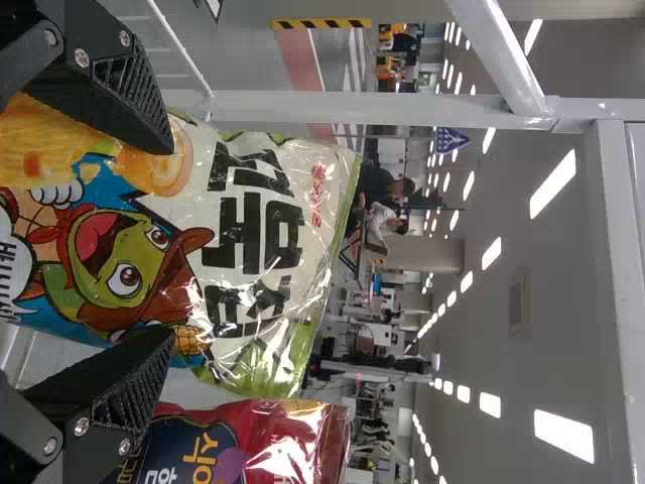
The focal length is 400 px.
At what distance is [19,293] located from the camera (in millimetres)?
162

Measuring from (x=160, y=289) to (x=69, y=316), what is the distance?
3.9 cm

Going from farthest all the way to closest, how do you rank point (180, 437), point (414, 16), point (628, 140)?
point (414, 16) > point (628, 140) > point (180, 437)

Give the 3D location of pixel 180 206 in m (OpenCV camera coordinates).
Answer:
(-0.070, -0.016, 0.190)

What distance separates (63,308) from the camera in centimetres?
16.8

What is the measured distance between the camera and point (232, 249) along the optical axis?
19.9 centimetres

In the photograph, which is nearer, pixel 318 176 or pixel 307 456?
pixel 307 456

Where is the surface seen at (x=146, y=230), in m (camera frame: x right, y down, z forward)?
(-0.083, -0.004, 0.182)

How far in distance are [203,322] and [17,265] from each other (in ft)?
0.259

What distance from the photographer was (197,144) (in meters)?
0.200

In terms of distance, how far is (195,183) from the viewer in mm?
195

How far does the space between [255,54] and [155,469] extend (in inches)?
127.06

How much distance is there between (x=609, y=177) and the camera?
21.5 cm

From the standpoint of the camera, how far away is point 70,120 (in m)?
0.176

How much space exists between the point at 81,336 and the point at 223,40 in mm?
2756

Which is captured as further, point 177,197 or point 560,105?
point 560,105

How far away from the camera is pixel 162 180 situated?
188 mm

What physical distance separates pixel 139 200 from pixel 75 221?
2.8 centimetres

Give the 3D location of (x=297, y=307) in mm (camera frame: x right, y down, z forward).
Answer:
(-17, 38, 226)

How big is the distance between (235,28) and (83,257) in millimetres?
2904

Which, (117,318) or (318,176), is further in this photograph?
(318,176)

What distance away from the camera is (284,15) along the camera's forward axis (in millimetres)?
2912

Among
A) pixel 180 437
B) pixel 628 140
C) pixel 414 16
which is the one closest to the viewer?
pixel 180 437
